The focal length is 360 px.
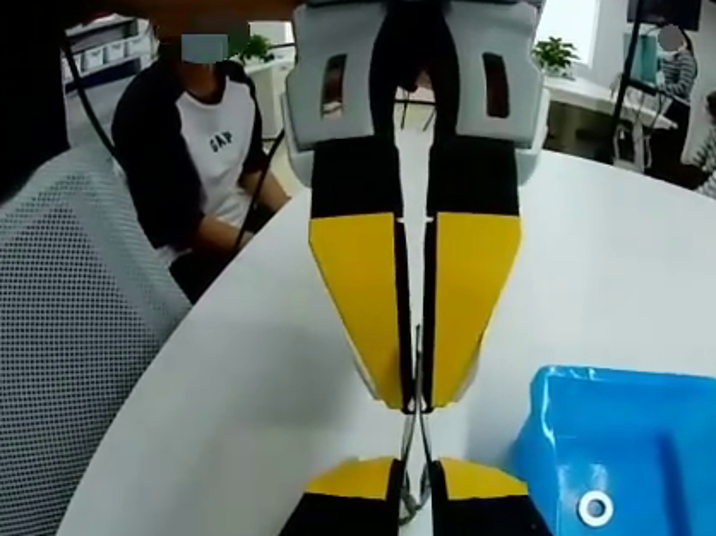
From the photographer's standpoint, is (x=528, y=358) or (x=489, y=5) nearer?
(x=489, y=5)

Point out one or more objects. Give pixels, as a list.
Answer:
- tweezers [413,437]

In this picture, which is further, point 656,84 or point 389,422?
point 656,84

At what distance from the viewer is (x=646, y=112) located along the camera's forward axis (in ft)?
4.397

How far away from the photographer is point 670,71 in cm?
107.8

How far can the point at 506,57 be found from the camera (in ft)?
0.296

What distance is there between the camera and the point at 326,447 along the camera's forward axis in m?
0.172

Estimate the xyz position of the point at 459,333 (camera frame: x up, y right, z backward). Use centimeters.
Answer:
(-1.5, 2.3, -7.8)

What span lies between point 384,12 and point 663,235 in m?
0.435

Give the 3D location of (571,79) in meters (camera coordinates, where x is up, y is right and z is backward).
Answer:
(1.600, 1.642, -2.289)

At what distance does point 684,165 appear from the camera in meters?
1.406

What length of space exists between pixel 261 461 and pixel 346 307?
0.439 feet

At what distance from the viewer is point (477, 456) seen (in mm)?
159

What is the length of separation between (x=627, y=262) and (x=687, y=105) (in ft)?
5.758

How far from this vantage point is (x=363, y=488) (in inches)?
3.17

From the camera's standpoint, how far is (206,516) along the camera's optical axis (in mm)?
139

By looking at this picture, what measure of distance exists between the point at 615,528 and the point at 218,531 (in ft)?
0.649

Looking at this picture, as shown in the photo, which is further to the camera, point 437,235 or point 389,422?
point 389,422
